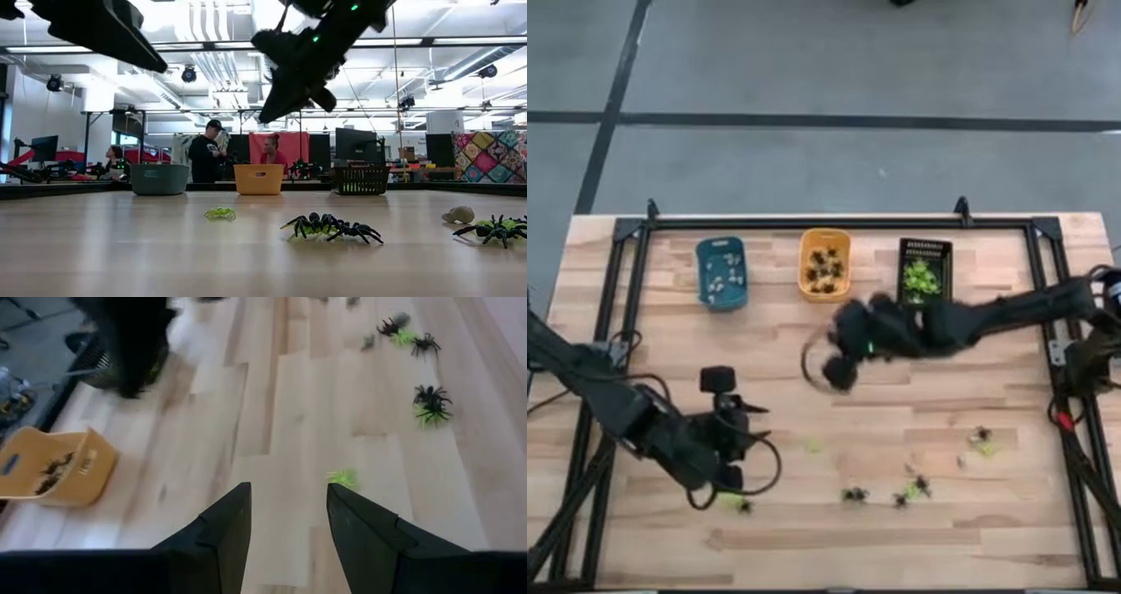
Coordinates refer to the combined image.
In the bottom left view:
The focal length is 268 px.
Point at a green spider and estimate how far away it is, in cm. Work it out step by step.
Pixel: (342, 476)
Opposite edges: (328, 481), (358, 477)
Apparent span = sqrt((358 - 328)^2 + (481 - 477)^2) = 30 px
Physical span ≈ 2.8 cm
Depth = focal length * physical span / apparent span = 268 * 2.8 / 30 = 25.0 cm
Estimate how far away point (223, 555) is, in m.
0.061
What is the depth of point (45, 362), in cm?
274.5
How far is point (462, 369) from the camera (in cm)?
27.1
